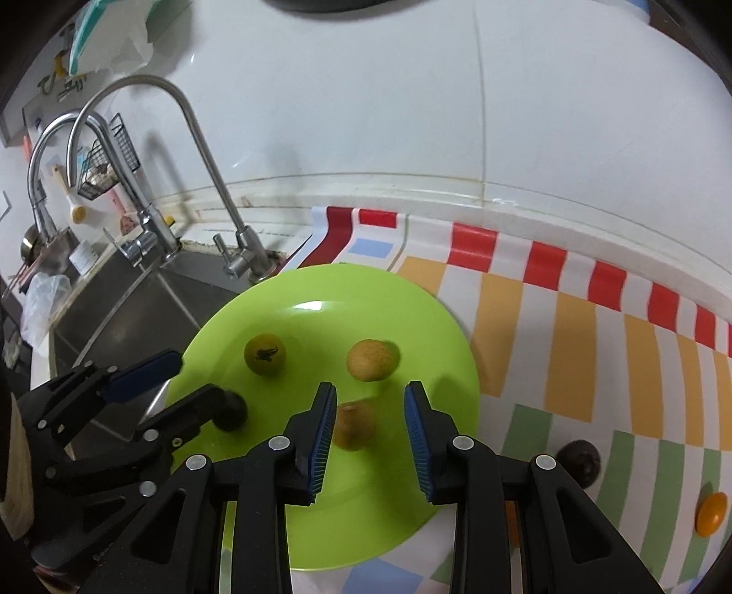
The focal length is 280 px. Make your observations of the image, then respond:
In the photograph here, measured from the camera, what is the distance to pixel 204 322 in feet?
0.91

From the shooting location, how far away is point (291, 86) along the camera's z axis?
8.03 inches

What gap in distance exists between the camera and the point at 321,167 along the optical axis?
27.6 cm

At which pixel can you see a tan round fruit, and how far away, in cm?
(373, 360), 16.3 cm

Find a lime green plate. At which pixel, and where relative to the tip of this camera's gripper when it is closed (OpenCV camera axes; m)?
(320, 293), offset (-0.041, -0.054, 0.095)

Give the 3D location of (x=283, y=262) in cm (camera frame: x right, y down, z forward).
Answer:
(-9.8, -5.9, 30.4)

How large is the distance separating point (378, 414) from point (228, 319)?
148mm

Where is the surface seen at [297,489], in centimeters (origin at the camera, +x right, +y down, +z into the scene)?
(-2.0, 4.7, 6.4)

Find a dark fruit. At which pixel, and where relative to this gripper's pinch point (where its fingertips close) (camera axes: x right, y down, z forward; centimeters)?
[580,462], offset (10.7, 3.9, -2.9)

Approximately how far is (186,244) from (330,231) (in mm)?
303

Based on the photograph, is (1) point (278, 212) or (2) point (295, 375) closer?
(2) point (295, 375)

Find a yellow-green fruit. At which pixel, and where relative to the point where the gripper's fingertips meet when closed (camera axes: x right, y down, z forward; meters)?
[266, 354], offset (-0.070, -0.010, 0.046)

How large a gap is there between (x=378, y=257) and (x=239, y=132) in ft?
0.81

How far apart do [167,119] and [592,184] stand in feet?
1.86

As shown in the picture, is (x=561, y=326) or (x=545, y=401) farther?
(x=561, y=326)

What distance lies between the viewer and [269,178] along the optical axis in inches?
12.54

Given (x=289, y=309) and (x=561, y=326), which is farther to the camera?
(x=289, y=309)

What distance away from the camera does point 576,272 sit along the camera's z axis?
0.20 meters

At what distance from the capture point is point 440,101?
0.17m

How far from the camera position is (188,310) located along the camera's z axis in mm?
301

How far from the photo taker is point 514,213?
0.687 ft
